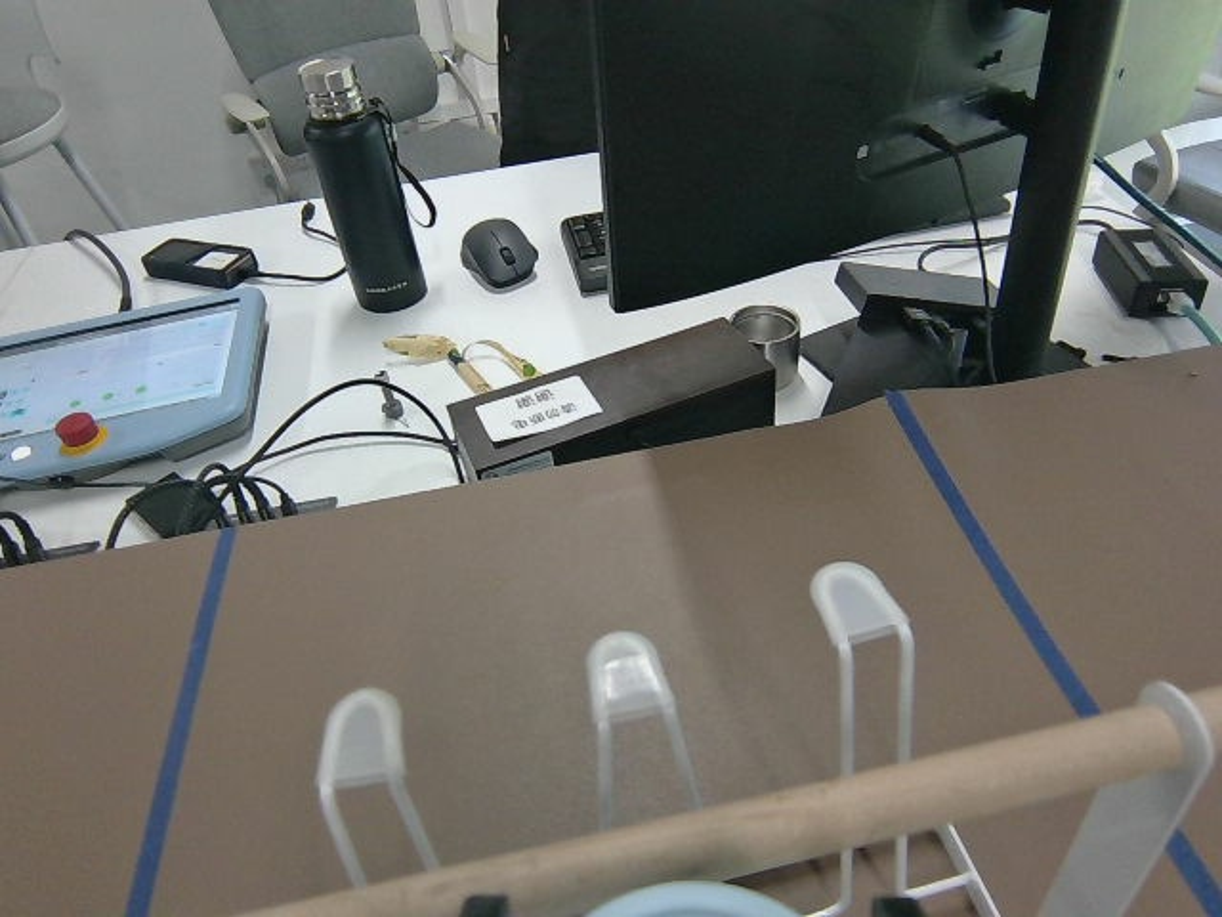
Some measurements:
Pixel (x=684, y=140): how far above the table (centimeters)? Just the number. 13.9
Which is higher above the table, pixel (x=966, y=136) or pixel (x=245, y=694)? pixel (x=966, y=136)
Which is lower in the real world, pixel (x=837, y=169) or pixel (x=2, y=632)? pixel (x=2, y=632)
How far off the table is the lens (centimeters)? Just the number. 34.8
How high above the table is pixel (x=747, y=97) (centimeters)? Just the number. 15.5
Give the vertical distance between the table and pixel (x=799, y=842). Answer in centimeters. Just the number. 17.1
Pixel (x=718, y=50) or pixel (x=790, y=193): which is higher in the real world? pixel (x=718, y=50)
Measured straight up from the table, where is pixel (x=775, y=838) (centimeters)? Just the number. 17.3
